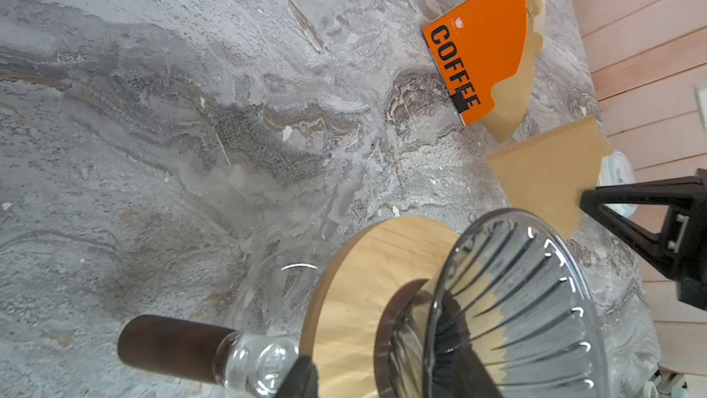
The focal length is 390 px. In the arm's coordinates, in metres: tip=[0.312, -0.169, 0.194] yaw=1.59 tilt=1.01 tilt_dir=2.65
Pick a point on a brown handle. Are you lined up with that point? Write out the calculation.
Brown handle: at (169, 346)
Spot straight below the gripper: (253, 353)
Offset right in the picture ≈ -0.023 m
Offset up in the picture ≈ 0.001 m
Picture right, in the arm's axes = (cos(yaw), sin(yaw)) = (cos(1.59), sin(1.59)) = (-0.019, 1.000)
Picture up, in the arm's axes = (-sin(yaw), cos(yaw)) = (-1.000, -0.019)
Move = offset right * picture right + offset up * picture up = -0.023 * (-0.019, 1.000) + 0.001 * (-1.000, -0.019) = (-0.001, -0.023) m
Target = tip + move = (0.312, -0.169) + (-0.001, -0.023) = (0.311, -0.192) m
Distance to move = sqrt((-0.001)^2 + (-0.023)^2) = 0.023 m
Lined up (within 0.02 m)? 0.023 >= 0.02, so no
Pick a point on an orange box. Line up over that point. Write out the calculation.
Orange box: at (484, 40)
Spot straight below the gripper: (253, 353)
Offset right in the picture ≈ 0.221 m
Offset up in the picture ≈ 0.251 m
Picture right, in the arm's axes = (cos(yaw), sin(yaw)) = (cos(1.59), sin(1.59)) = (-0.019, 1.000)
Picture up, in the arm's axes = (-sin(yaw), cos(yaw)) = (-1.000, -0.019)
Move = offset right * picture right + offset up * picture up = 0.221 * (-0.019, 1.000) + 0.251 * (-1.000, -0.019) = (-0.255, 0.216) m
Target = tip + move = (0.312, -0.169) + (-0.255, 0.216) = (0.057, 0.047) m
Distance to move = sqrt((-0.255)^2 + 0.216^2) = 0.334 m
Already lined up (within 0.02 m)? 0.334 >= 0.02, so no
